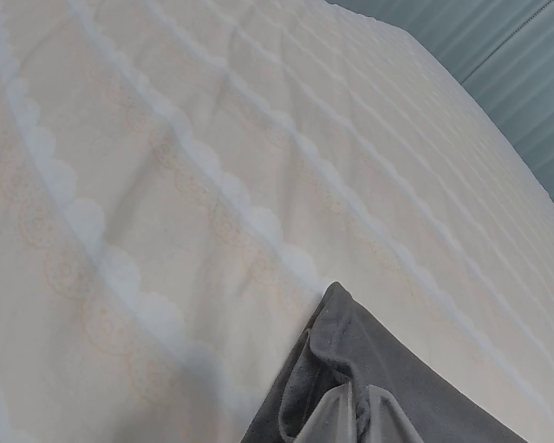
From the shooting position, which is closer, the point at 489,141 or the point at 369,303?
the point at 369,303

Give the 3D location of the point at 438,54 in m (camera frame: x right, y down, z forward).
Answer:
(0.751, -0.871, 1.152)

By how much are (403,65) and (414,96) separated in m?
0.177

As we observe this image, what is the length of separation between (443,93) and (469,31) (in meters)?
0.842

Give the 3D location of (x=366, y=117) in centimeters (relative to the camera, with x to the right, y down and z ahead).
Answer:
(9.6, -11.9, 29.8)

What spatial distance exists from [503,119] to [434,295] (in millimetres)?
1431

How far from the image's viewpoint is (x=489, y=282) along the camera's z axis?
0.236 m

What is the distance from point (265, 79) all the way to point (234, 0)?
0.187 m

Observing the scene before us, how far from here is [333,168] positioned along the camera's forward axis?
0.716 ft

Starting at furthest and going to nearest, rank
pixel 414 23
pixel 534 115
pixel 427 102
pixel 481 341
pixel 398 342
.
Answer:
pixel 414 23
pixel 534 115
pixel 427 102
pixel 481 341
pixel 398 342

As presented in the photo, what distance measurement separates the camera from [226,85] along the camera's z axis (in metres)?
0.219

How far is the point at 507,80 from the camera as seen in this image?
975 mm

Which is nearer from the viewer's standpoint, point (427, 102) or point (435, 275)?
point (435, 275)

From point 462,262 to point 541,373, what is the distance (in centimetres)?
17.6

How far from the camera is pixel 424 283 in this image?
0.194m

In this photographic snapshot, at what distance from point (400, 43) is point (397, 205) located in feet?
2.605

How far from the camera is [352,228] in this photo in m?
0.195

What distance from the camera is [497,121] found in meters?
1.084

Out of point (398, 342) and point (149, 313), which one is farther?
point (398, 342)

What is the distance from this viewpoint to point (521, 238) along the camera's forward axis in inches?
13.91

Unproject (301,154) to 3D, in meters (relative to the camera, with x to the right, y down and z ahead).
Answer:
(0.017, -0.051, 0.211)

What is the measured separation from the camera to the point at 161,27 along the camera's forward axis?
22.8 cm

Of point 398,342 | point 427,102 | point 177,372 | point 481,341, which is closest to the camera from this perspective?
point 177,372
